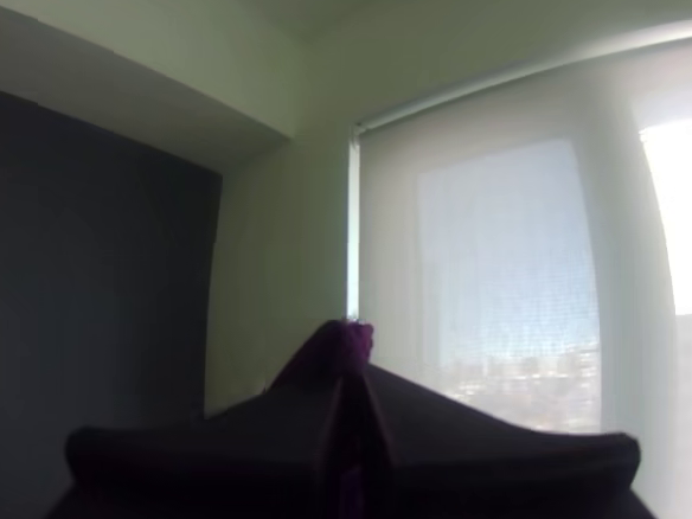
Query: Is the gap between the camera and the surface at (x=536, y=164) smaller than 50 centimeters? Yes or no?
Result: No
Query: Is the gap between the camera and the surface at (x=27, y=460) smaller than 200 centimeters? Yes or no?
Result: Yes
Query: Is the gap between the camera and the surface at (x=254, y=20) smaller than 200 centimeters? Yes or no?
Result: Yes
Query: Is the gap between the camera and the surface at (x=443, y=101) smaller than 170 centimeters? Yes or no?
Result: Yes
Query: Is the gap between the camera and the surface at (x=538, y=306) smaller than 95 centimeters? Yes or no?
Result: Yes
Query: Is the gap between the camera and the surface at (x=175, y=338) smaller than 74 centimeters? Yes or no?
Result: No
